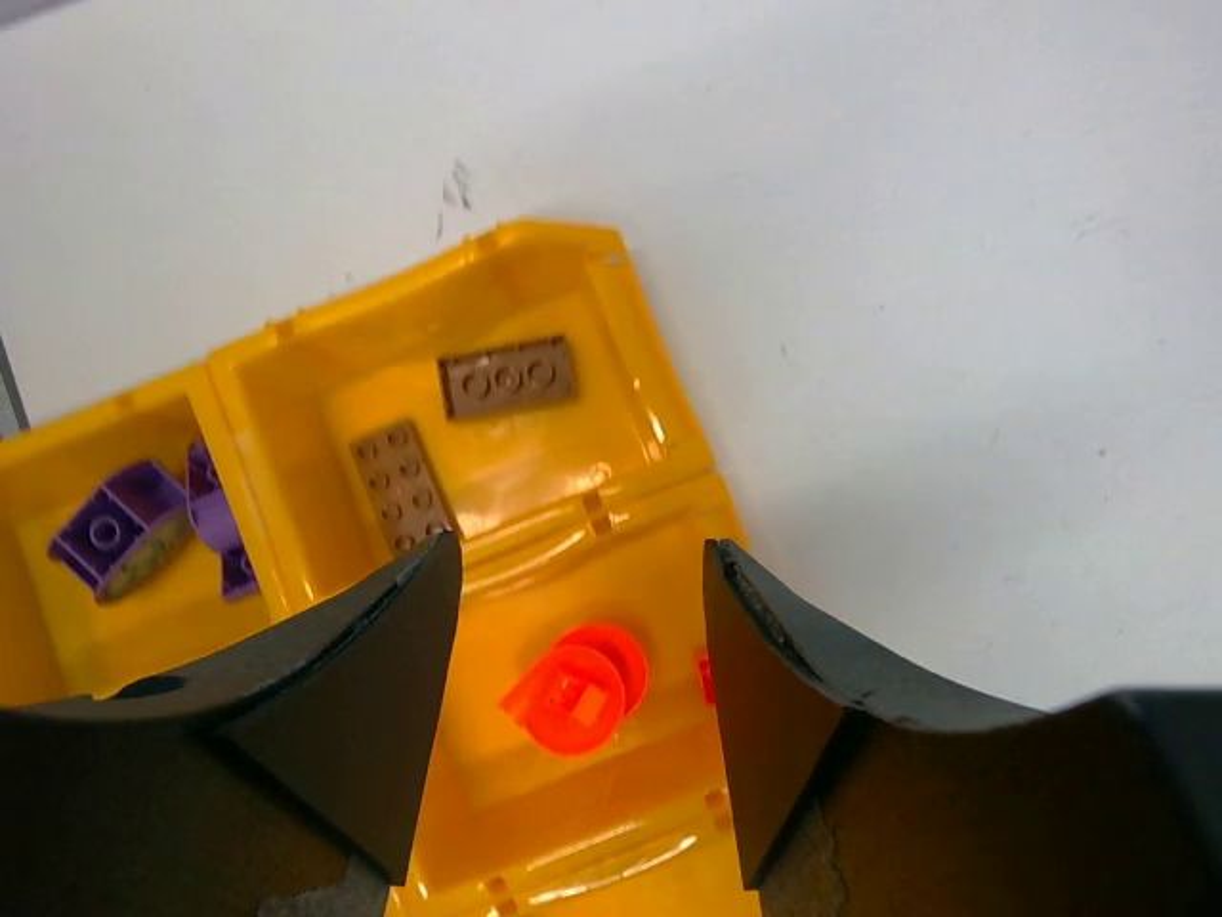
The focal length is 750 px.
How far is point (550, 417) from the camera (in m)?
0.37
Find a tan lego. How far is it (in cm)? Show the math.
Location: (527, 373)
Opposite edges: (444, 391), (571, 366)
Apparent span = √((571 - 444)² + (391 - 366)²) = 129 px
True span ≈ 6.3 cm
Distance from the camera = focal length · true span / apparent span = 750 · 6.3 / 129 = 36.6 cm
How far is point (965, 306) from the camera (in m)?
0.37
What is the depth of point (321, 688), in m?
0.08
